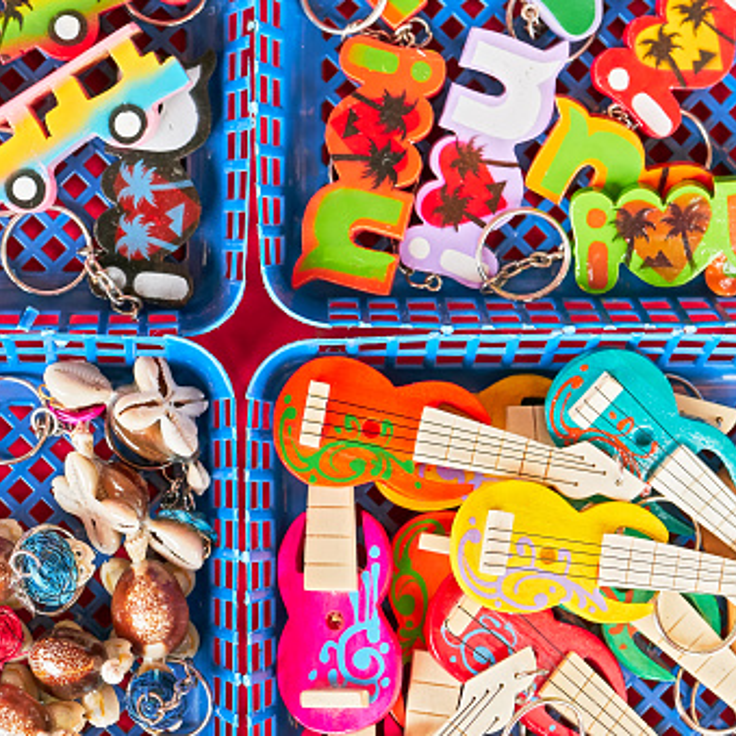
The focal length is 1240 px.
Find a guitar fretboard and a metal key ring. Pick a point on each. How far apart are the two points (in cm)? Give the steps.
Guitar fretboard: pixel (331, 541), depth: about 32.6 cm
Metal key ring: pixel (526, 261), depth: about 33.2 cm
Gap across the image: about 9.1 cm
Depth gap = 33.2 - 32.6 = 0.6 cm
Distance = sqrt(gap across the image^2 + depth gap^2) = sqrt(9.1^2 + 0.6^2) = 9.1 cm
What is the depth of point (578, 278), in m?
0.332
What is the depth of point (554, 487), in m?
0.323
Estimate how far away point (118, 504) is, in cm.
31.3
